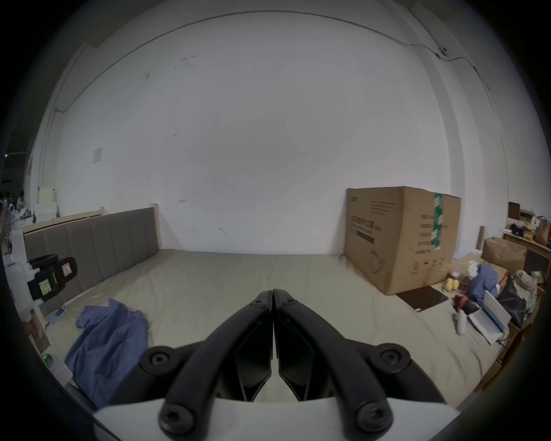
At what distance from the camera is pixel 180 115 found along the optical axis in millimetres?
1005

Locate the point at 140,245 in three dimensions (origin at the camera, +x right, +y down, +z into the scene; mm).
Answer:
(-958, 173, 888)

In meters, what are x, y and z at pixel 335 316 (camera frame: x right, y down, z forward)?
(0.221, 0.349, 0.507)

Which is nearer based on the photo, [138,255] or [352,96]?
[138,255]

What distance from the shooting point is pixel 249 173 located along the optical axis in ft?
3.60

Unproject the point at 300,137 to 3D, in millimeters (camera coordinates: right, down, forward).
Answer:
(175, -591, 1055)

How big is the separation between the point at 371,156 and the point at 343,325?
117.8 centimetres

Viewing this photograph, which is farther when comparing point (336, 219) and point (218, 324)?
point (336, 219)

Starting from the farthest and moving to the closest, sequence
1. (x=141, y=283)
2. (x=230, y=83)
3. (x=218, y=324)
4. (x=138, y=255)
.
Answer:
(x=230, y=83) > (x=138, y=255) > (x=141, y=283) > (x=218, y=324)

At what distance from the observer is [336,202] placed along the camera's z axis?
1.13 meters

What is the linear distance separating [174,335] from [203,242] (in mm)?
862

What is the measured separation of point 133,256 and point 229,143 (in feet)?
3.42

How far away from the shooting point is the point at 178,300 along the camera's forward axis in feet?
1.80

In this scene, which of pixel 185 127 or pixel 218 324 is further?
pixel 185 127

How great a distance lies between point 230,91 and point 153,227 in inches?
48.73

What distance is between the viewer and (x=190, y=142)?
3.443 ft

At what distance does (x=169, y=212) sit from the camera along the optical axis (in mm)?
1134

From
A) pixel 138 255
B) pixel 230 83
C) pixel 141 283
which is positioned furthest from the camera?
pixel 230 83

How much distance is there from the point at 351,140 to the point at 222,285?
1281 mm

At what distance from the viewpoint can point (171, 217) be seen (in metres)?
1.14

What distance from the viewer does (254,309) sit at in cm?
8.0

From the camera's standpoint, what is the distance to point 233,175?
1.10 metres

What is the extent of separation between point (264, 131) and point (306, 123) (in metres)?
0.31
